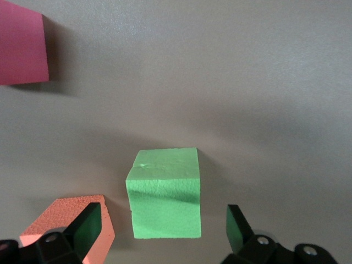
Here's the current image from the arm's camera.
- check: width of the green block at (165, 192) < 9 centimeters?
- Yes.
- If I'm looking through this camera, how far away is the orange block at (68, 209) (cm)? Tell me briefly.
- Close to 22.8 centimeters.
